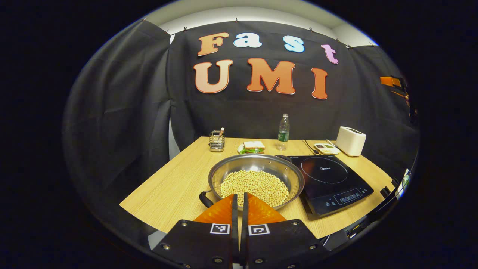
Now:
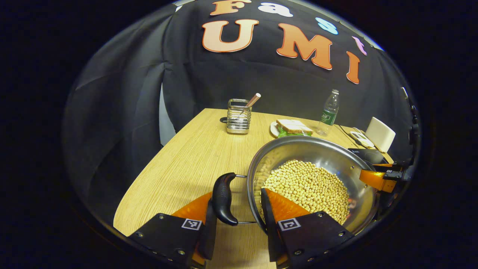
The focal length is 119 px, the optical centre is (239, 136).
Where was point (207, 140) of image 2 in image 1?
[198, 154]
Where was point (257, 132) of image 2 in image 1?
[228, 150]
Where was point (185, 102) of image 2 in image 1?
[187, 132]
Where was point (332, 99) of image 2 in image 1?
[283, 121]
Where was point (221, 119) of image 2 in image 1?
[209, 143]
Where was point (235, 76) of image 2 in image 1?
[220, 111]
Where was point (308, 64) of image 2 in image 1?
[273, 94]
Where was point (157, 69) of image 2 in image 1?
[165, 105]
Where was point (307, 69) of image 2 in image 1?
[272, 98]
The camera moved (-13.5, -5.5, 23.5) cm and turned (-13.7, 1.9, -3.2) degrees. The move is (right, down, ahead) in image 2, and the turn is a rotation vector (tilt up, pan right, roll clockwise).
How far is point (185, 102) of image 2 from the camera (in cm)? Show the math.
Same point in image 1: (187, 132)
Lens distortion: too large to triangulate
Depth by eye ≈ 65.9 cm
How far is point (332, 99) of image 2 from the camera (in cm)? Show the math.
Same point in image 1: (283, 121)
Lens distortion: too large to triangulate
Depth by eye ≈ 34.3 cm
